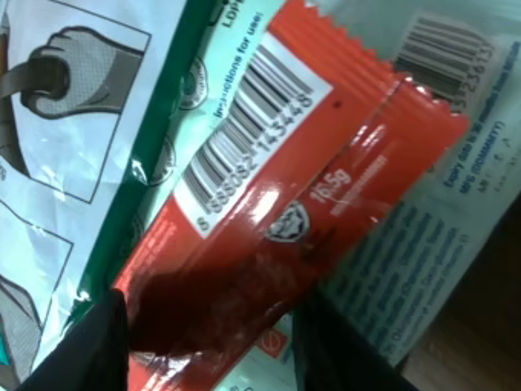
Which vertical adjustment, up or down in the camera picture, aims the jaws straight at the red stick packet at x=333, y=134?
Up.
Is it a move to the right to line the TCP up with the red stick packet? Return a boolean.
True
